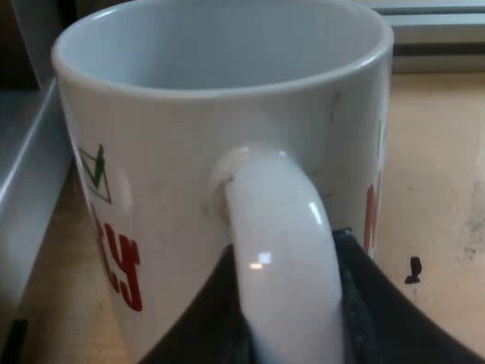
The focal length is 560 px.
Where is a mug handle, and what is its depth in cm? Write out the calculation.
Position in the image: (282, 238)
Edge pixels: (236, 269), (333, 245)
Size in pixels = √((333 - 236)² + (269 - 245)²) = 100 px
Real size ≈ 1.6 cm
Distance from the camera = focal length × real size / size in pixels = 560 × 1.6 / 100 = 9.0 cm
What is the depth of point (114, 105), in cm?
10.7
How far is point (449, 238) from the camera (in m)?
0.224
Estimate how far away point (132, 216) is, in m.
0.121
